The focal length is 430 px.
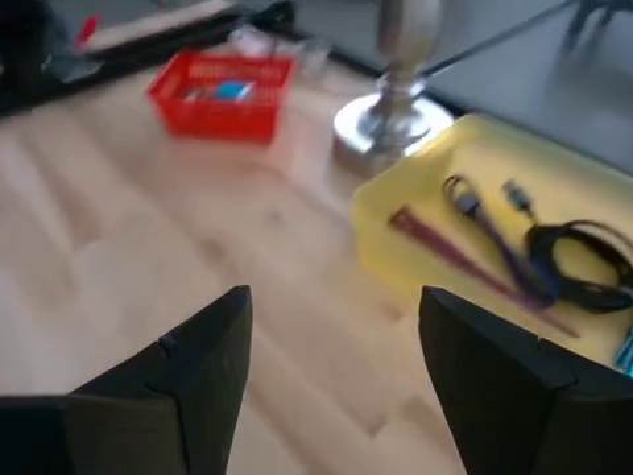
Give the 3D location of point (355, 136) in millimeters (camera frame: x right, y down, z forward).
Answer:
(40, -104, 445)

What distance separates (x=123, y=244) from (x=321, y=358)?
8.19 inches

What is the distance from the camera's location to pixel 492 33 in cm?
282.2

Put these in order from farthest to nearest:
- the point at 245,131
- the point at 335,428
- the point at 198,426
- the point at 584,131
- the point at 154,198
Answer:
the point at 584,131 > the point at 245,131 > the point at 154,198 > the point at 335,428 > the point at 198,426

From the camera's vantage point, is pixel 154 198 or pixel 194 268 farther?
pixel 154 198

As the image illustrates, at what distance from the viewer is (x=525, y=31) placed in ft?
9.588

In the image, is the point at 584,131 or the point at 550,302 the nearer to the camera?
the point at 550,302

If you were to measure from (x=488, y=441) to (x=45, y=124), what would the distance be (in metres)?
0.599

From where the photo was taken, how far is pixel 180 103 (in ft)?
1.487

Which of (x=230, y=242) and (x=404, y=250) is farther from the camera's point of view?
(x=230, y=242)

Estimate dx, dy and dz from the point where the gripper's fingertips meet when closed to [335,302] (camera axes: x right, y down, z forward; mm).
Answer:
(8, 33, 231)

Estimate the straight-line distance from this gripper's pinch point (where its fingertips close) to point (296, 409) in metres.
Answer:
0.197

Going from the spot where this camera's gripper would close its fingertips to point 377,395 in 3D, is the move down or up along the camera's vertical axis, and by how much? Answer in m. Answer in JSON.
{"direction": "down", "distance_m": 0.087}

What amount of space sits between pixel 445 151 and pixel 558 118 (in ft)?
6.973

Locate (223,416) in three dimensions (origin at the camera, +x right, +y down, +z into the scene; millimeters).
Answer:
(-17, 33, 79)

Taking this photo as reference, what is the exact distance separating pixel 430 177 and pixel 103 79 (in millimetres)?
468

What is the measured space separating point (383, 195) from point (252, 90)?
254 millimetres

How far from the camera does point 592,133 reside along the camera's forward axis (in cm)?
207.7

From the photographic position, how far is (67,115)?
1.743 ft

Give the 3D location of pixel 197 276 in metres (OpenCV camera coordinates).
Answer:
(-0.100, 0.033, 0.357)

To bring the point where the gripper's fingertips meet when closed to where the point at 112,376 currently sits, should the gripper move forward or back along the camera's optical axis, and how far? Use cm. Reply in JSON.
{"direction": "back", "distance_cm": 4.8}

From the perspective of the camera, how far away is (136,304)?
337mm

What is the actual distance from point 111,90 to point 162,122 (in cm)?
12.2

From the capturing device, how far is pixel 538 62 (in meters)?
2.589

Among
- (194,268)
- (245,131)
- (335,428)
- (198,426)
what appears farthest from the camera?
(245,131)

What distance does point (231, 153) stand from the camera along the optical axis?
0.476 meters

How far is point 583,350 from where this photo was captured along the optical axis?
310 mm
